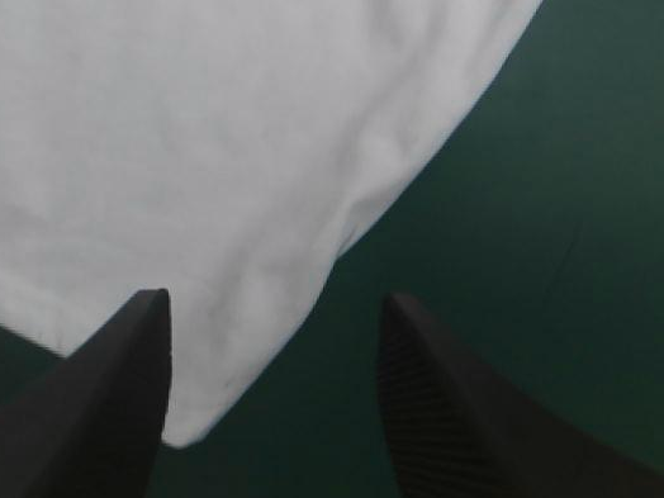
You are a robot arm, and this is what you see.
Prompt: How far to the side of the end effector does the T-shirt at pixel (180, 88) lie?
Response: left 3.3 centimetres

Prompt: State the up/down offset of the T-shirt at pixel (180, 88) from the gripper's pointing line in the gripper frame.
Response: up 2.2 centimetres

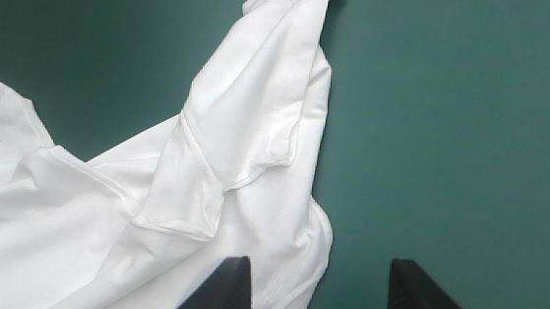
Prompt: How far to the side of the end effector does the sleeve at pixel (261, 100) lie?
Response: left 4.4 centimetres

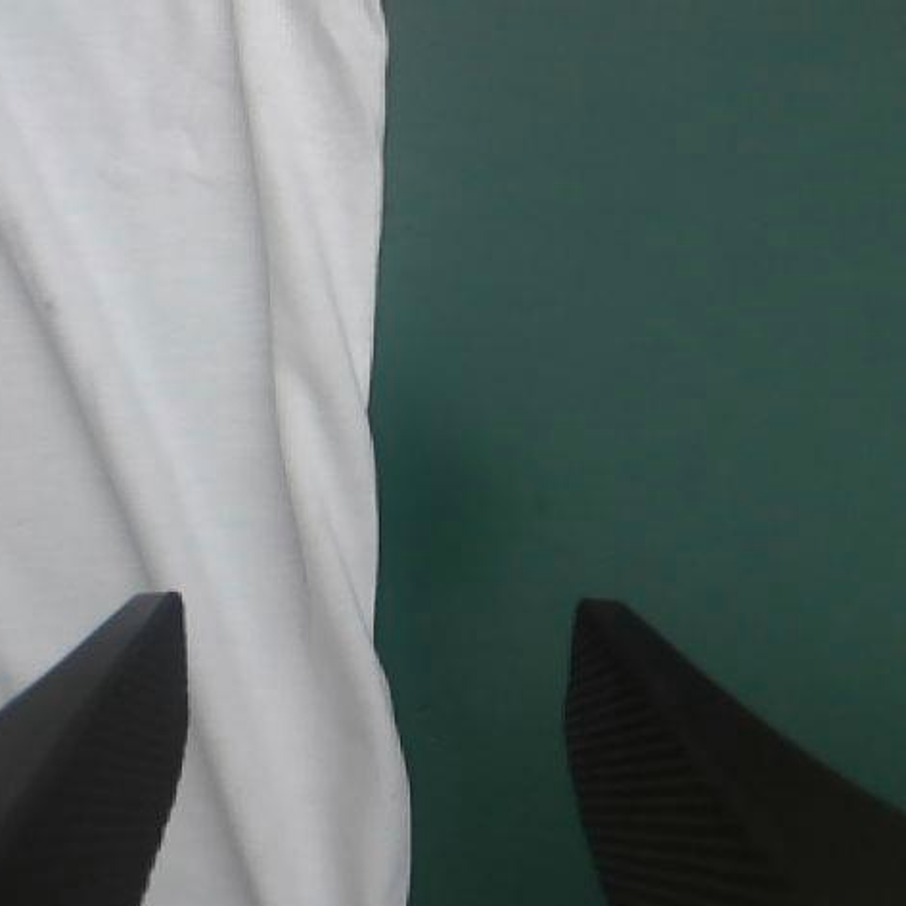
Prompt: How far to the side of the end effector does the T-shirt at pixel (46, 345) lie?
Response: left 10.3 centimetres

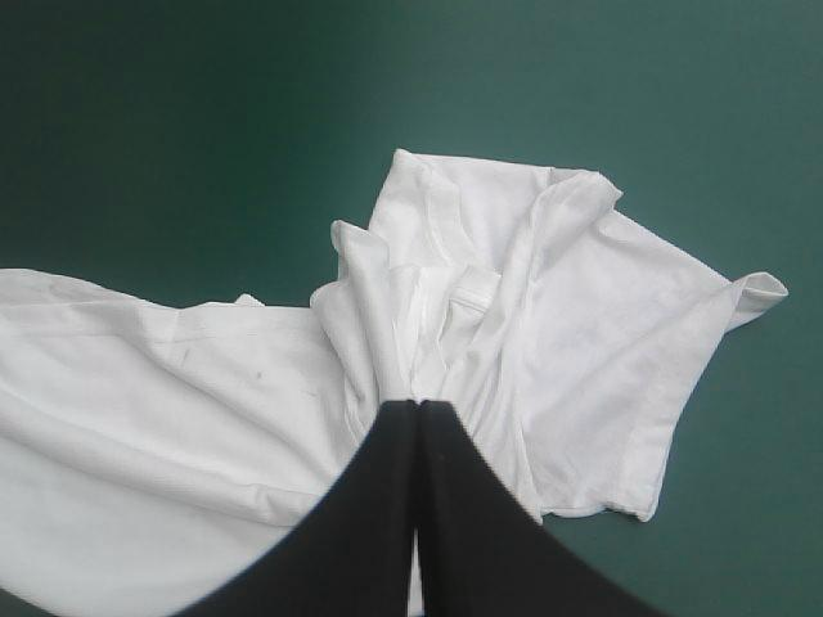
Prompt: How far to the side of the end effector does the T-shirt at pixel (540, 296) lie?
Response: right 8.3 centimetres

